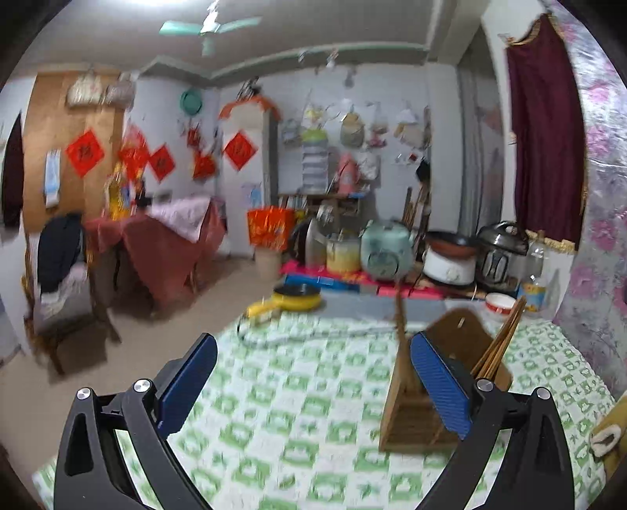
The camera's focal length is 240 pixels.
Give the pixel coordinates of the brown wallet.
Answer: not in frame
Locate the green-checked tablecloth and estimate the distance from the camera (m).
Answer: (298, 396), 0.36 meters
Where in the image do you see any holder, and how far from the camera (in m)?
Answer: (412, 412), 0.22 meters
